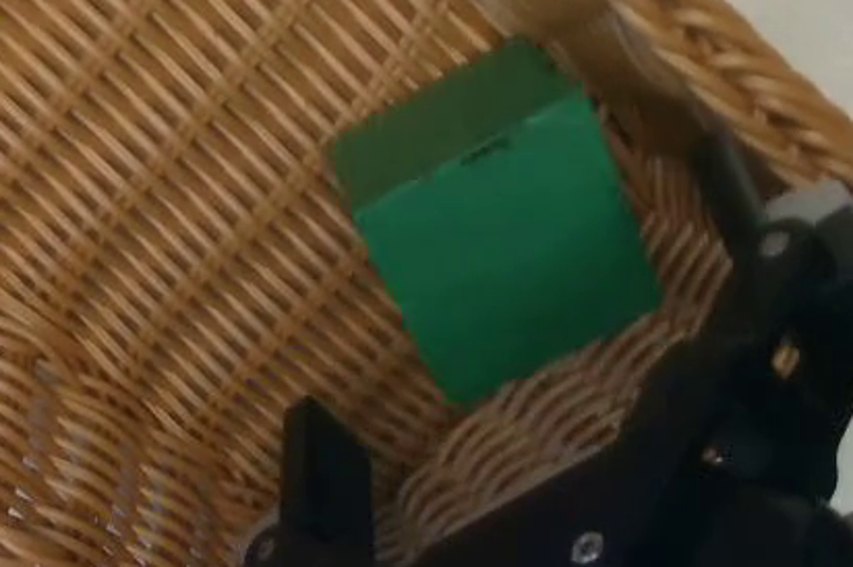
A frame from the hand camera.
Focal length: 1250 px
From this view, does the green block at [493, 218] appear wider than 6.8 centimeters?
No

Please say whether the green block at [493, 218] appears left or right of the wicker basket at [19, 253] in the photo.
right

